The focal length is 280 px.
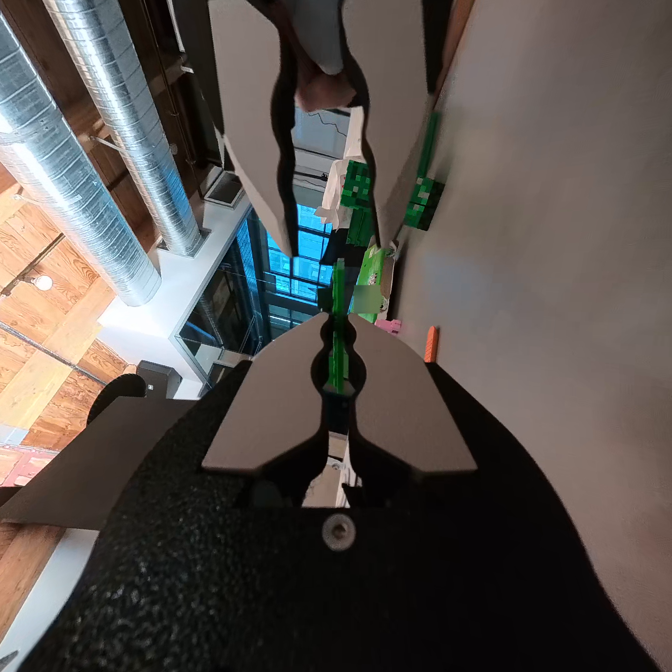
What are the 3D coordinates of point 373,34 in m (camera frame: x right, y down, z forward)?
(0.013, -0.102, 0.095)

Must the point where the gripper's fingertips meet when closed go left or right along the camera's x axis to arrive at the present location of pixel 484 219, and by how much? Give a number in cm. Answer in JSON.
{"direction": "right", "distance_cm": 12.9}

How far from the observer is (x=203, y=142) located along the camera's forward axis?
3996 mm

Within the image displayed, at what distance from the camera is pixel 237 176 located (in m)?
4.127

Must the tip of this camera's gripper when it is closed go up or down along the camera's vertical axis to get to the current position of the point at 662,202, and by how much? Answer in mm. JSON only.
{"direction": "up", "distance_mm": 39}

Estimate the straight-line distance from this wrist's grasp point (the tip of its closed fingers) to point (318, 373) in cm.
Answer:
5.2

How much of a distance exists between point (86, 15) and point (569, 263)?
2.939 m

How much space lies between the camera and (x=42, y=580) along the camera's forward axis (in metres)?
2.853

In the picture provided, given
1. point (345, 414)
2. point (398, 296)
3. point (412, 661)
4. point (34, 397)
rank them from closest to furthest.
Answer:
point (412, 661) → point (398, 296) → point (345, 414) → point (34, 397)

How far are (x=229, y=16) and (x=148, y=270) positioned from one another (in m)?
3.398

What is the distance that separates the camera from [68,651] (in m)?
0.039

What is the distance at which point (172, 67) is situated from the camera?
2945 mm

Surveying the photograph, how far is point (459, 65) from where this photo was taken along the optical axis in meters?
0.511

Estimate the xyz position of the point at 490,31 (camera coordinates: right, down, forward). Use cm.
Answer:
(20.6, -40.7, 37.6)

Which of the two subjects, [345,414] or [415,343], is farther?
[345,414]

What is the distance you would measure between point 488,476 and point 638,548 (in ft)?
0.224

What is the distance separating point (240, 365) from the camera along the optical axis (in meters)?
0.094

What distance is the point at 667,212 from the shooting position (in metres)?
0.099

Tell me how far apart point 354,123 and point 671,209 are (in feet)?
2.351

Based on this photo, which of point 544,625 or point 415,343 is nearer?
point 544,625

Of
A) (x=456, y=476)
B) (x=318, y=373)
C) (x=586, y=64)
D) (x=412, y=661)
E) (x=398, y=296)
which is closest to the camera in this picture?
(x=412, y=661)

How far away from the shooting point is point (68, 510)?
48.1 cm

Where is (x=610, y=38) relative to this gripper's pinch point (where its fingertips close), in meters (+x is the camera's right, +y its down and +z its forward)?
(0.145, -0.149, 0.006)

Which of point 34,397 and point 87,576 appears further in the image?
point 34,397

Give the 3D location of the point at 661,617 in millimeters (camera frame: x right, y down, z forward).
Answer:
(87, 75, 75)

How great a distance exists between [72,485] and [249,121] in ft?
2.315

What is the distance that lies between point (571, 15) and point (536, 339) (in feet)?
0.760
